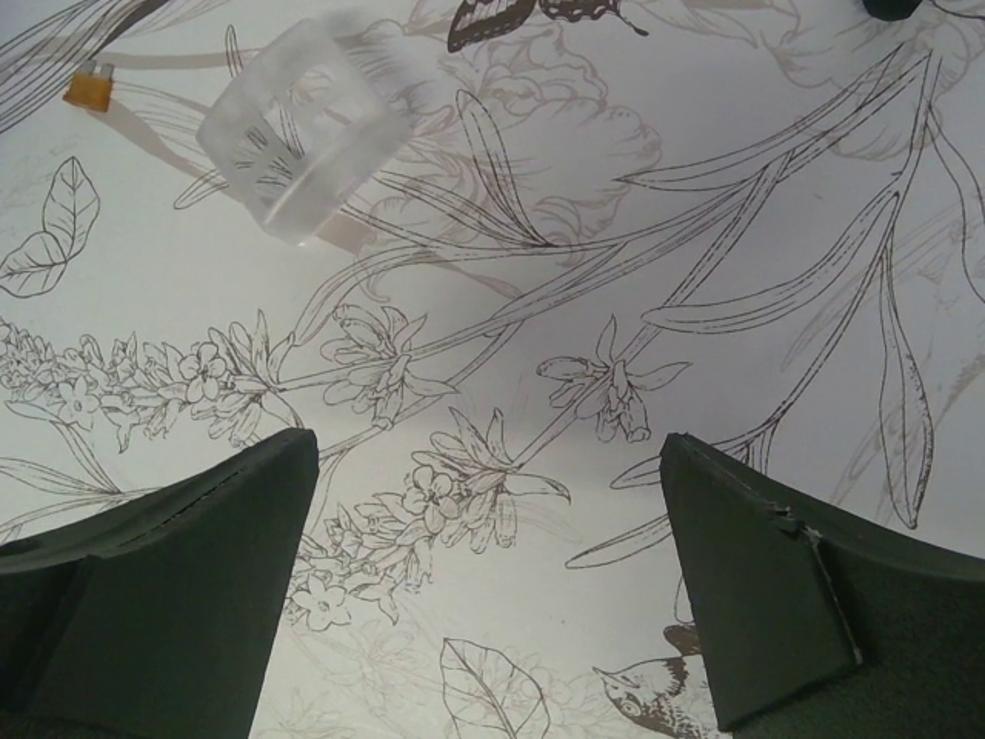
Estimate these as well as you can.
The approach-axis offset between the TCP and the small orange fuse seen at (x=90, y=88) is 0.162 m.
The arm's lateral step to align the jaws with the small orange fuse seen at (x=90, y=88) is 0.160 m left.
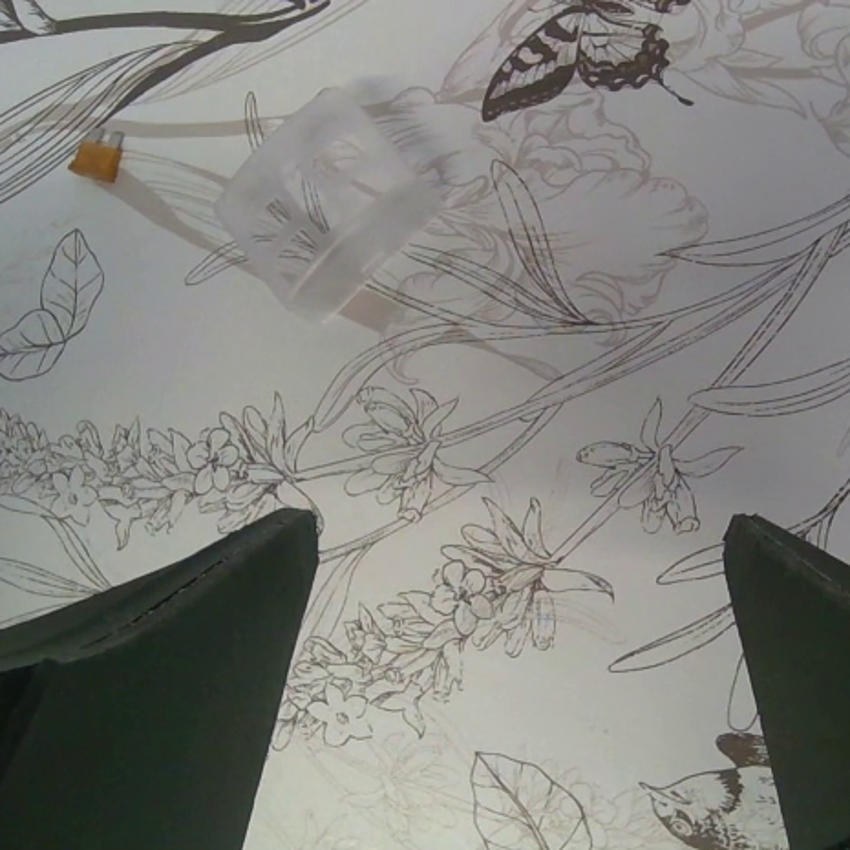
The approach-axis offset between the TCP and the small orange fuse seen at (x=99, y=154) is 0.174 m.
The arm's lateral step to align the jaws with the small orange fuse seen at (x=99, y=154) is 0.158 m left.
